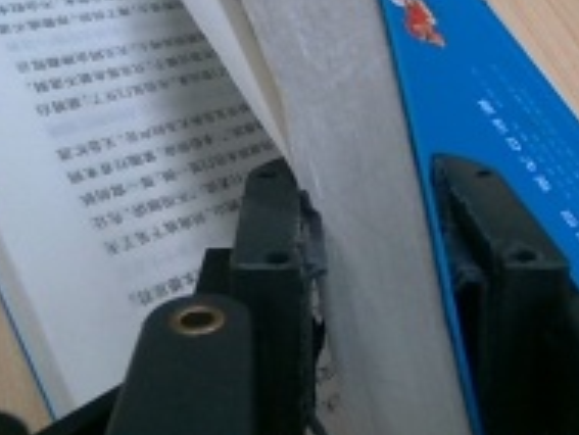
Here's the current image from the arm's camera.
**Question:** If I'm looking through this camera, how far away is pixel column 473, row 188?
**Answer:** 9.4 cm.

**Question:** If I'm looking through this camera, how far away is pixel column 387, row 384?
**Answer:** 8.7 cm.

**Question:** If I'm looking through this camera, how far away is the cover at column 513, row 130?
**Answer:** 18.5 cm.

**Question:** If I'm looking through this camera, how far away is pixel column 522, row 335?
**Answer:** 7.8 cm.

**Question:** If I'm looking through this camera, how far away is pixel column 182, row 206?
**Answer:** 16.6 cm.

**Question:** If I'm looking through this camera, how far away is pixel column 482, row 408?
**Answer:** 8.2 cm.

